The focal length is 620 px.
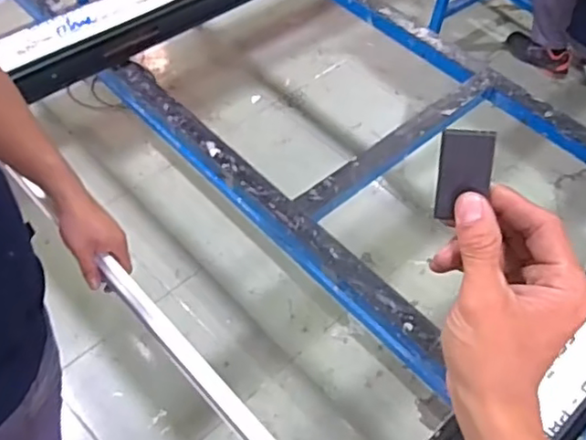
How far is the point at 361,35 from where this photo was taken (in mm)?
2664

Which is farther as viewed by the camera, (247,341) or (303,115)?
(303,115)

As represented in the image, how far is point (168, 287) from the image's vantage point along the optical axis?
1.93 m

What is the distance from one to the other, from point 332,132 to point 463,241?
2.12 m

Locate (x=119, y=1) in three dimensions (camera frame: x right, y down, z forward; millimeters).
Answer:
(-358, -450, 1277)

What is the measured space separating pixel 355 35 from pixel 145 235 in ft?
4.18

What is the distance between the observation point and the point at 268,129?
7.815 feet

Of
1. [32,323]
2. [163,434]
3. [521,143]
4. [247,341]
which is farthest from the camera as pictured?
[521,143]

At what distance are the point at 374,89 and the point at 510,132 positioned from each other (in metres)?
0.57

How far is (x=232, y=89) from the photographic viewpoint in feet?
8.40

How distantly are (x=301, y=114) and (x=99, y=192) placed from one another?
2.724 feet

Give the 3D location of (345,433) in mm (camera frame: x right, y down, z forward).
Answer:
(142, 575, 1675)

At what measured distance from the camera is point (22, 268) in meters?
0.74

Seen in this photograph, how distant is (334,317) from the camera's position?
1.85 m

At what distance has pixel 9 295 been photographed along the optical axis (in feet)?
2.39

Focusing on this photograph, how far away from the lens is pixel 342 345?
1789mm

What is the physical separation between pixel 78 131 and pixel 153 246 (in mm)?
552

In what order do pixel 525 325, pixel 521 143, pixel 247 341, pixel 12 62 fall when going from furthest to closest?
pixel 521 143 > pixel 247 341 > pixel 12 62 > pixel 525 325

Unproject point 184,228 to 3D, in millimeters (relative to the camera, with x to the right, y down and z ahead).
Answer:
(-364, 29, 2088)

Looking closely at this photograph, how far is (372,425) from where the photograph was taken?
167.6 cm

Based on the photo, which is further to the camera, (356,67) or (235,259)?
(356,67)

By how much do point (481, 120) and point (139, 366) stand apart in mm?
1519

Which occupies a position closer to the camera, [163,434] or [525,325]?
[525,325]
